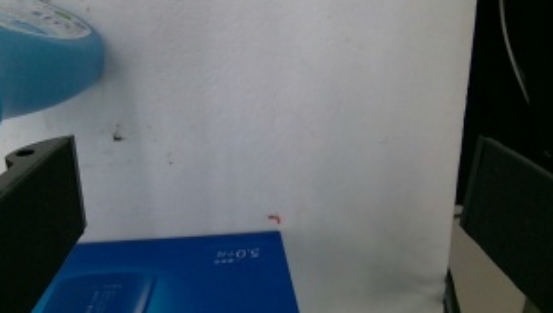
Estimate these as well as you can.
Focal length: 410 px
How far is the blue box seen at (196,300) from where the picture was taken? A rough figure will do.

around 10 inches

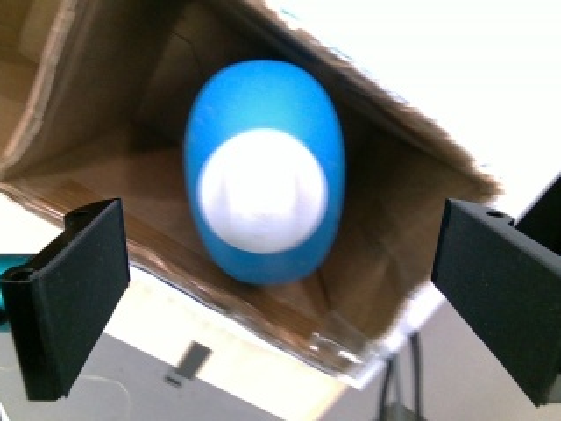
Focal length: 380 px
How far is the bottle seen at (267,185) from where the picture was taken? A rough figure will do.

around 4 inches

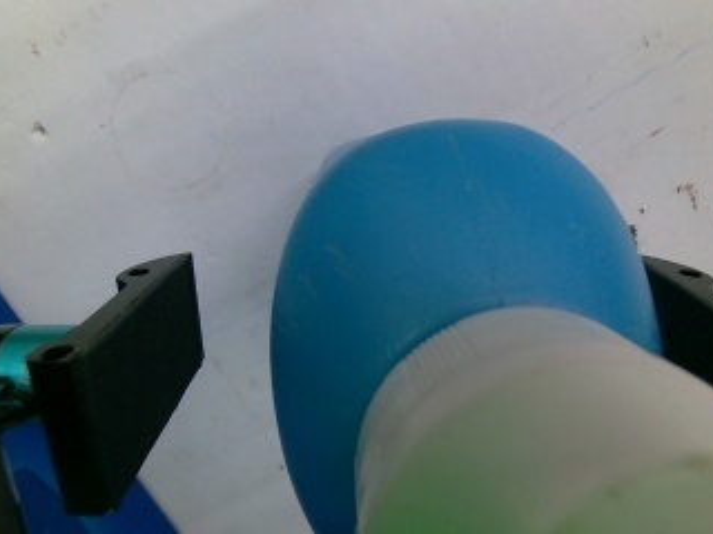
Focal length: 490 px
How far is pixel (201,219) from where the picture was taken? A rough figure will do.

around 9 inches

